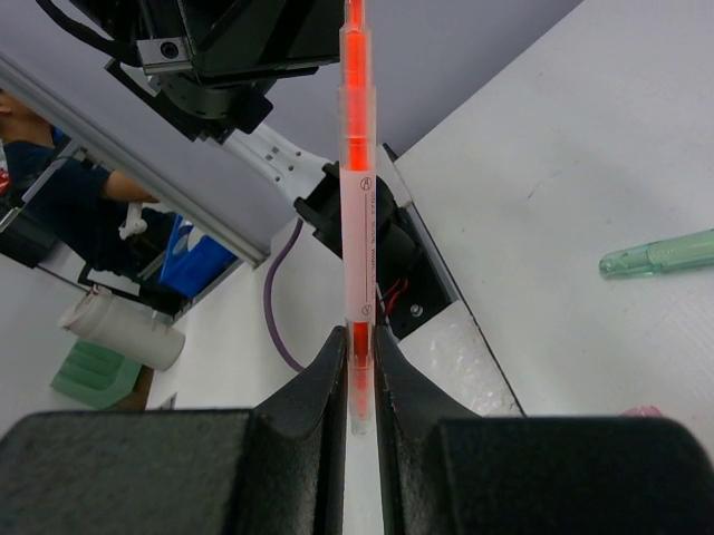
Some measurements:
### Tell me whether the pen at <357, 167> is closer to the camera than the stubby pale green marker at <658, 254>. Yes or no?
Yes.

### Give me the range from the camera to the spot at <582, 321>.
35.0cm.

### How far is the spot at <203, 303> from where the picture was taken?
87.5cm.

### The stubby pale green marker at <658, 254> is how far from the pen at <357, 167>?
30.8cm.

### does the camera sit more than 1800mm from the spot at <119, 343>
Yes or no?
No.

